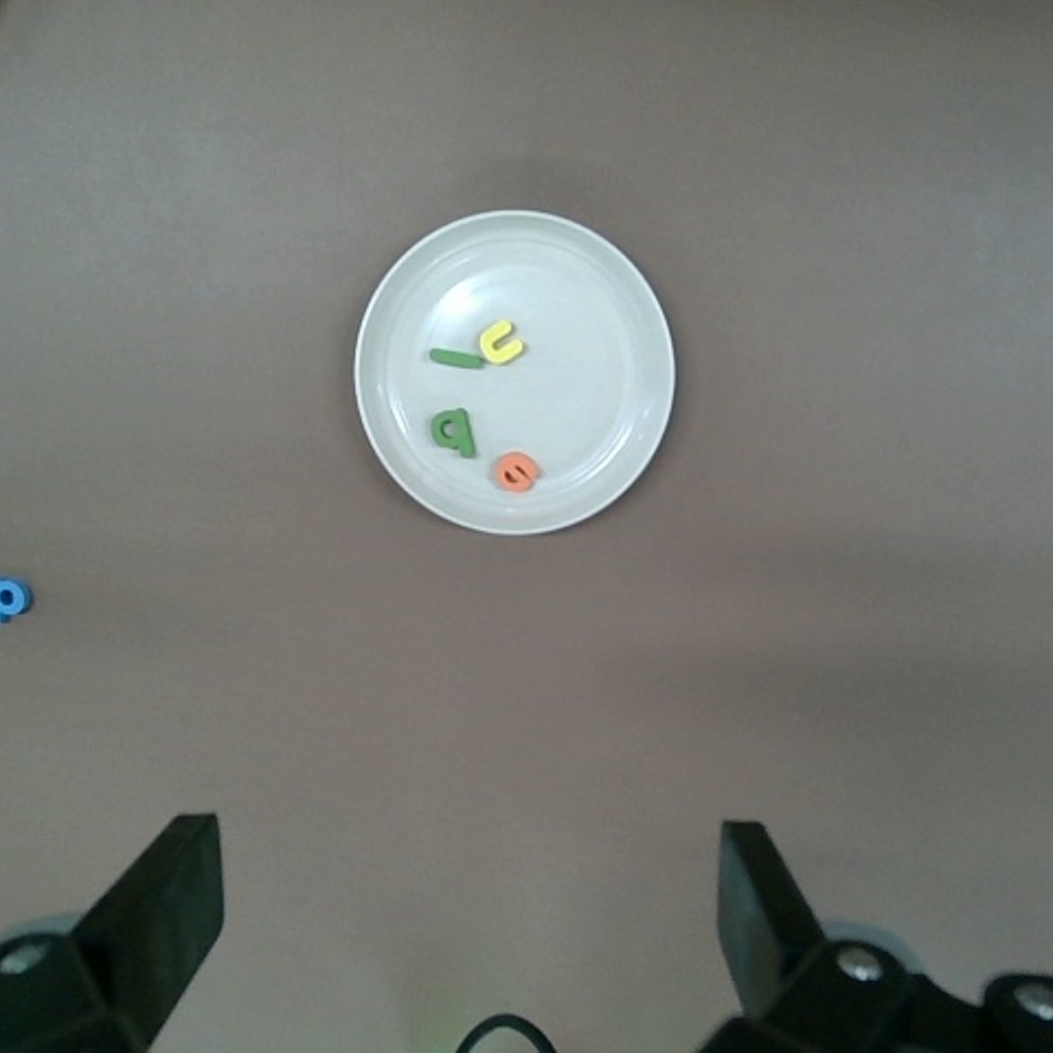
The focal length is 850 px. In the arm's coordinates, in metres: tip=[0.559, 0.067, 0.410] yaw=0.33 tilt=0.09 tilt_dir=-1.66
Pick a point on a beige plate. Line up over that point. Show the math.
Beige plate: pixel (606, 288)
Where the gripper would land: (533, 501)
Error right in the image ~ 0.046 m
Error up in the image ~ 0.134 m
Image right, in the arm's axes = (cos(yaw), sin(yaw)) = (cos(0.33), sin(0.33)) = (0.946, 0.324)
Image up, in the arm's axes = (-sin(yaw), cos(yaw)) = (-0.324, 0.946)
Move = error right * image right + error up * image up = 0.046 * (0.946, 0.324) + 0.134 * (-0.324, 0.946) = (0.000, 0.142) m
Goal = tip + move = (0.559, 0.067) + (0.000, 0.142) = (0.559, 0.209) m
Distance to move = sqrt(0.000**2 + 0.142**2) = 0.142 m
Lined up already (within 0.02 m)? 0.142 >= 0.02, so no
